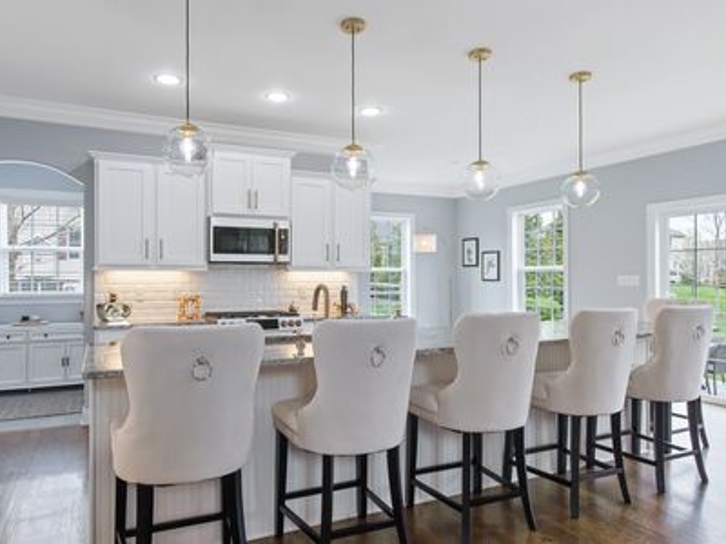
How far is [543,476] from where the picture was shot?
299cm

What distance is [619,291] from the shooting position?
628 cm

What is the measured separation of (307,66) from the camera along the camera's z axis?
12.1 feet

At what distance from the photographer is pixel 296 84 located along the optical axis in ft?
13.2

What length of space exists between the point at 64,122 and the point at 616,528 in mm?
4797

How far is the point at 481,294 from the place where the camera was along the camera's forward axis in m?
8.23

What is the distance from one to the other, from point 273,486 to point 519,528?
1221mm

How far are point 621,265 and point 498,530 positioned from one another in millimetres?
4319

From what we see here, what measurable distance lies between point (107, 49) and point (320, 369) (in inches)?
101

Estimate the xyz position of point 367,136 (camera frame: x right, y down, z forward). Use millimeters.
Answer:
(31, -1359, 5573)

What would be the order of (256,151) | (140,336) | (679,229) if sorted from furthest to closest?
(679,229), (256,151), (140,336)

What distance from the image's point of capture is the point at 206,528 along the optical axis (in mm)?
2426

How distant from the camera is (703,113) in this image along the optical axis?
497 centimetres

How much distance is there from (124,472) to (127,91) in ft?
10.4

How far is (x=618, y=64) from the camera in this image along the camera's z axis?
3.81 metres

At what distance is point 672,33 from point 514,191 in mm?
4359

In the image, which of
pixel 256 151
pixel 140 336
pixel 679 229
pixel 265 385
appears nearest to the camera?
pixel 140 336

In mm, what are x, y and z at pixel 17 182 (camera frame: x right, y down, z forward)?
(-3873, -1007, 5860)

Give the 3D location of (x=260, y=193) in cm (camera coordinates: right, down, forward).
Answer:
(-94, -72, 497)

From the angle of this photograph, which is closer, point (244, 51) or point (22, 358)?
point (244, 51)

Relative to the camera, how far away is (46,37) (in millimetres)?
3130

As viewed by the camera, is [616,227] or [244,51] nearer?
[244,51]
